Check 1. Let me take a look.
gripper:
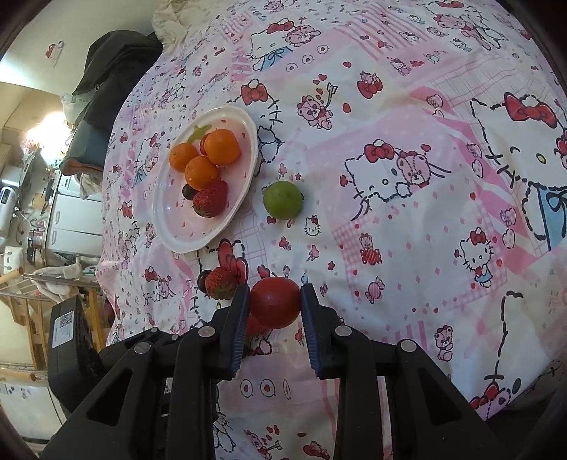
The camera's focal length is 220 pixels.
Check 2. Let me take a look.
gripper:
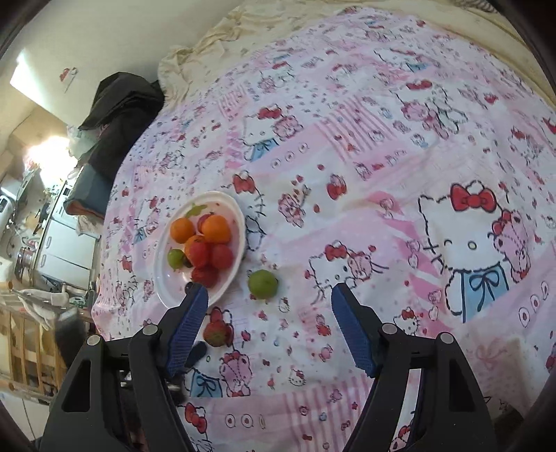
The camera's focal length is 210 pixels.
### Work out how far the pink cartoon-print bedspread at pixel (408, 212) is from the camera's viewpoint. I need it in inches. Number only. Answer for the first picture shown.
4.8

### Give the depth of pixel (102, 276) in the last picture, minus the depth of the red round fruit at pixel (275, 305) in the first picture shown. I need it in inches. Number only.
12.9

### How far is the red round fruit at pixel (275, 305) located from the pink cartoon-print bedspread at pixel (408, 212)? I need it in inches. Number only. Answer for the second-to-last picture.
3.9

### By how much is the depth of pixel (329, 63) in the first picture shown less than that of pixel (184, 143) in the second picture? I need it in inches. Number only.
12.7

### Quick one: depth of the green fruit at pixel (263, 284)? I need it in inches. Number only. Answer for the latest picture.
8.9

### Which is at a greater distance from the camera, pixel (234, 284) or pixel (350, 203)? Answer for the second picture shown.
pixel (234, 284)

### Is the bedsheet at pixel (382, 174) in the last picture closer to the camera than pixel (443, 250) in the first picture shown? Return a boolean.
False

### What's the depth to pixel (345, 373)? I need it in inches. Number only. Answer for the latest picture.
6.0

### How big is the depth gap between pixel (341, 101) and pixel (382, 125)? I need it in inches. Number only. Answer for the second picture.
2.0

